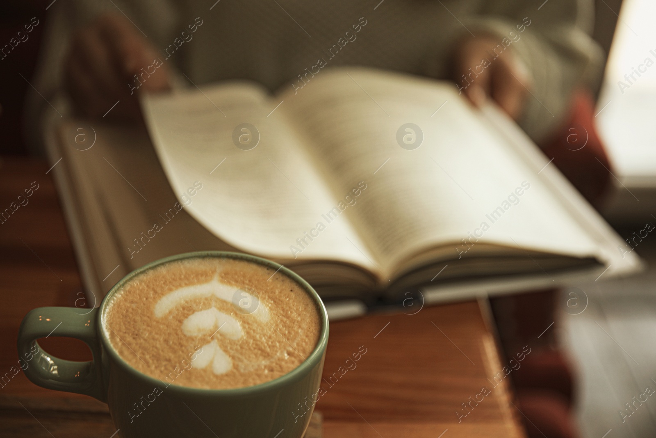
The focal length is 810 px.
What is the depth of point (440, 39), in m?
0.783
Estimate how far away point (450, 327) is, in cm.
47.5
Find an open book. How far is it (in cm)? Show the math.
Pixel: (379, 186)
Edges: (150, 135), (638, 261)
Size in pixels = sqrt((638 - 150)^2 + (261 - 135)^2) = 504 px
Real size: about 32.0 cm
Distance = focal length * real size / size in pixels = 810 * 32.0 / 504 = 51.4 cm
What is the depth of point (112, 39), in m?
0.620
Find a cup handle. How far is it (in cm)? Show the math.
Pixel: (56, 365)
Edges: (33, 310), (100, 400)
Size in pixels = sqrt((100 - 33)^2 + (400 - 310)^2) = 112 px
Real size: about 4.9 cm
Distance = focal length * real size / size in pixels = 810 * 4.9 / 112 = 35.4 cm
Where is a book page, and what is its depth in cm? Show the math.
Pixel: (427, 168)
Edges: (290, 92), (592, 255)
Size in pixels = sqrt((592 - 290)^2 + (255 - 92)^2) = 343 px
Real size: about 22.8 cm
Distance = focal length * real size / size in pixels = 810 * 22.8 / 343 = 53.8 cm
